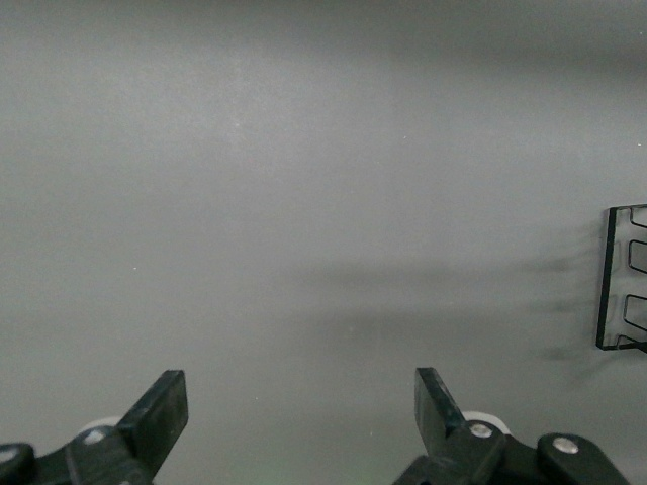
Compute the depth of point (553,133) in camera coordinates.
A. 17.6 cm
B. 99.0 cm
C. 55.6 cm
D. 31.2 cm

C.

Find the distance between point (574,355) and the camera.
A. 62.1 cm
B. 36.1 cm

A.

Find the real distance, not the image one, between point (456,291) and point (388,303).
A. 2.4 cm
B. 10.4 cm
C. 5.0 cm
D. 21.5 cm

B.

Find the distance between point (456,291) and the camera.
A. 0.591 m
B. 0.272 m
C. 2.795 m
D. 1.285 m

A.

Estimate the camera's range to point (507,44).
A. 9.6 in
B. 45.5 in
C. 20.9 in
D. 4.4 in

C.

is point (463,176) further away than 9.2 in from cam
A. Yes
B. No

A.

